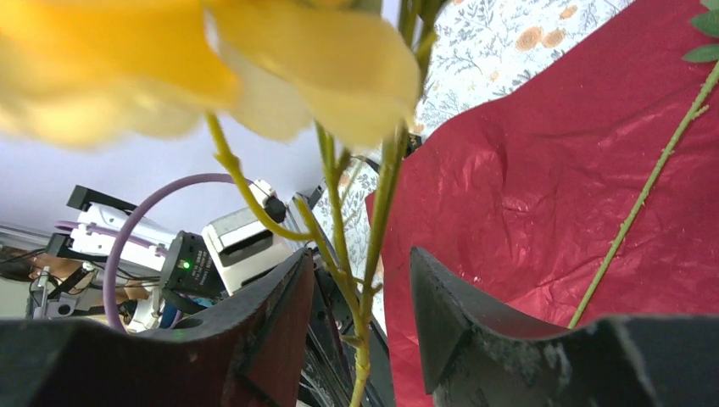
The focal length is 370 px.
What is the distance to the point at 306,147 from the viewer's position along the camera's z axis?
85.0 centimetres

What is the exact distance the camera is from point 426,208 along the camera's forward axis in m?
0.543

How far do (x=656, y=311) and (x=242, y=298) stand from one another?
0.364 meters

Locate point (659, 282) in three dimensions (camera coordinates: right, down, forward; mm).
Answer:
(258, 65, 316)

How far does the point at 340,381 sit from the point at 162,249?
0.297 metres

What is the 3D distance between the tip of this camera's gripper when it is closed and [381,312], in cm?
42.3

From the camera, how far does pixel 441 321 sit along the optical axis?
0.083 meters

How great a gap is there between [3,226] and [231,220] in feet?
2.238

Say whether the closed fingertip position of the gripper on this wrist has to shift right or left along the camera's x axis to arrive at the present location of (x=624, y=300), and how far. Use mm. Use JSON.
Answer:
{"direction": "right", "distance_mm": 239}

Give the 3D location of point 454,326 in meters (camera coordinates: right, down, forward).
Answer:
(0.018, 0.023, 0.072)

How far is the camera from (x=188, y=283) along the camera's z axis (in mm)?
329

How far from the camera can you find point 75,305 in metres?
0.840

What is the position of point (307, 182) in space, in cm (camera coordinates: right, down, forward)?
(-13.6, -6.1, 89.7)

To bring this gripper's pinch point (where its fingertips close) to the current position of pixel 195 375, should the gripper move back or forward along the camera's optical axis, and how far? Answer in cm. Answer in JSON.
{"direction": "back", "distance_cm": 9.8}

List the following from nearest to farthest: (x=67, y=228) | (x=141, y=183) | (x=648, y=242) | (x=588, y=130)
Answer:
1. (x=648, y=242)
2. (x=588, y=130)
3. (x=67, y=228)
4. (x=141, y=183)

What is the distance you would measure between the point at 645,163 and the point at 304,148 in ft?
2.134

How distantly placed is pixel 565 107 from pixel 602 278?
212 millimetres

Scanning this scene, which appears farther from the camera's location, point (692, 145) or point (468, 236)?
point (468, 236)

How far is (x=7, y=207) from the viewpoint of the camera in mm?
642

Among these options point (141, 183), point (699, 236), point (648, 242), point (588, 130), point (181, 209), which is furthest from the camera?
point (181, 209)

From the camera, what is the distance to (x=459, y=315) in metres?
0.077

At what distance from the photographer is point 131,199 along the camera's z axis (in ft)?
2.437

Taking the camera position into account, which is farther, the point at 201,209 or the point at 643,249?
the point at 201,209

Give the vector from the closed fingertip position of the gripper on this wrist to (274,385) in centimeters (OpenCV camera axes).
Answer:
(-1.9, 2.1, -6.9)

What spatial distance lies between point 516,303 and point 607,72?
11.27 inches

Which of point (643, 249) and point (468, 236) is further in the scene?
point (468, 236)

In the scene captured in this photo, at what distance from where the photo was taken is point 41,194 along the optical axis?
65.7cm
